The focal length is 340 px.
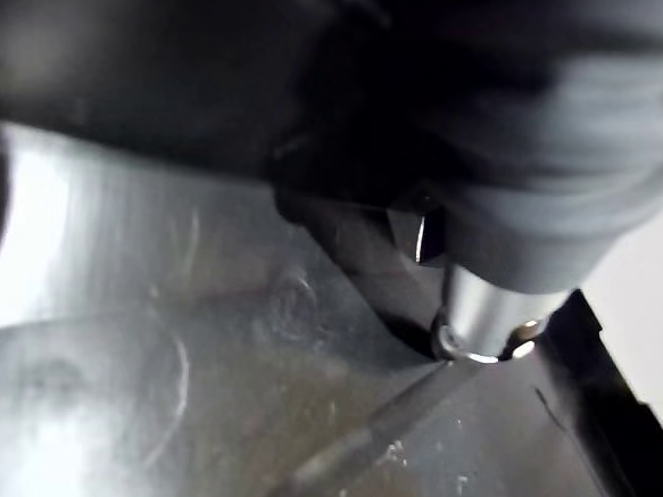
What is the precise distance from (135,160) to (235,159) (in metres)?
0.023

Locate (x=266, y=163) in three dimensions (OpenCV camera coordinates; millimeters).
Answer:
(-18, -24, 97)

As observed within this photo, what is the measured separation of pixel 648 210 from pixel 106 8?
0.390ft

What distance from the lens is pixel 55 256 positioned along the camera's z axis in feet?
0.247

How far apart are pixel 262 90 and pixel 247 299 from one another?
0.174 ft

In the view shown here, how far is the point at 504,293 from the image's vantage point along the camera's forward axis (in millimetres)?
78

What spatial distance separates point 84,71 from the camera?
2.82 inches

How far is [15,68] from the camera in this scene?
6.7 centimetres

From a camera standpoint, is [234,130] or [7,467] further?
[234,130]

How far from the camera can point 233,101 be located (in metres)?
0.086

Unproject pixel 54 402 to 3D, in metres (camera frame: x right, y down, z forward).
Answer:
(-0.056, 0.031, 0.070)

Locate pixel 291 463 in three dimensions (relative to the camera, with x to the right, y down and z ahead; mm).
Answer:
(-10, 52, 81)

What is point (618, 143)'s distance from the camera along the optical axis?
63 millimetres

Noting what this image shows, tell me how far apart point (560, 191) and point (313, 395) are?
77 mm

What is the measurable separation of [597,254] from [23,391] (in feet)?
0.394

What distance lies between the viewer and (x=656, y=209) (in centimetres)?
6.6

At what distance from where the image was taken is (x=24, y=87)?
0.223ft

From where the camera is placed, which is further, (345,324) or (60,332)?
(345,324)

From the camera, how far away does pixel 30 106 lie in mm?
69

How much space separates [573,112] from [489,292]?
40mm

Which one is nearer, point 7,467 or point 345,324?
point 7,467
